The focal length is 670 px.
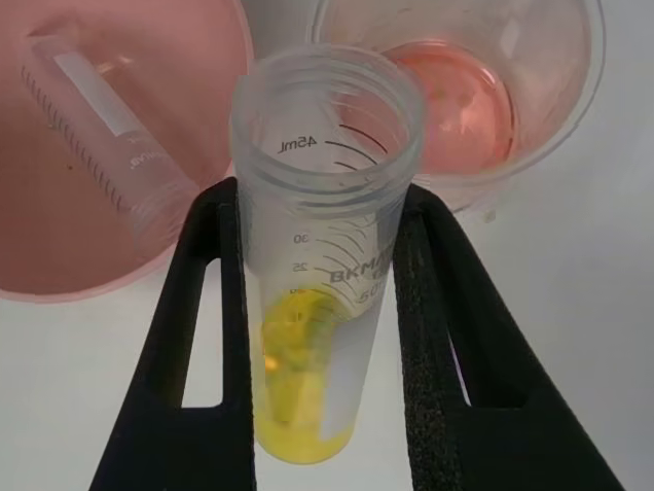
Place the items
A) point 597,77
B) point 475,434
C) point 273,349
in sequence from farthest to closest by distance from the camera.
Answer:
point 597,77 > point 273,349 > point 475,434

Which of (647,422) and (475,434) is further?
(647,422)

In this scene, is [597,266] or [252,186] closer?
[252,186]

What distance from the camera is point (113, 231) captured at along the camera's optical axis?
0.935 ft

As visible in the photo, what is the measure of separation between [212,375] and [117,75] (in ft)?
0.469

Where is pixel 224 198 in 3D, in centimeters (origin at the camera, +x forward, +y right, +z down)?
(11.9, -1.9, -0.9)

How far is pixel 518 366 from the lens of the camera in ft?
0.285

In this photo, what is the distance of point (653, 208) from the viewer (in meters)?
0.286

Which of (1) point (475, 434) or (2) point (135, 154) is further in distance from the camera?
(2) point (135, 154)

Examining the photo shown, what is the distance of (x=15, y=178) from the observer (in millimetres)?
283

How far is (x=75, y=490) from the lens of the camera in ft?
0.981

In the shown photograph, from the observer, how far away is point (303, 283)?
118 millimetres

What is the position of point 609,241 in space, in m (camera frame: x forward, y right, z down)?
(0.287, 0.115, -0.002)

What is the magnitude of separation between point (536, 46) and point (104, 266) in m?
0.198

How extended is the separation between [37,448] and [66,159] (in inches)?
5.37

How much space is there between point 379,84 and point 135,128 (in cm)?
16.5

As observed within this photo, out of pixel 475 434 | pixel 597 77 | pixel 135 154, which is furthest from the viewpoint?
pixel 597 77

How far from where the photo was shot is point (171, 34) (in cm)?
28.4

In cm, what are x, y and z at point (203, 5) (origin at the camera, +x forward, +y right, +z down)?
(25.7, -5.0, -9.5)

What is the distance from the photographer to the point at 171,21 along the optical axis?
279mm

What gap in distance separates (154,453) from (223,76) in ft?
0.706

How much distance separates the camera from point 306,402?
0.473 ft
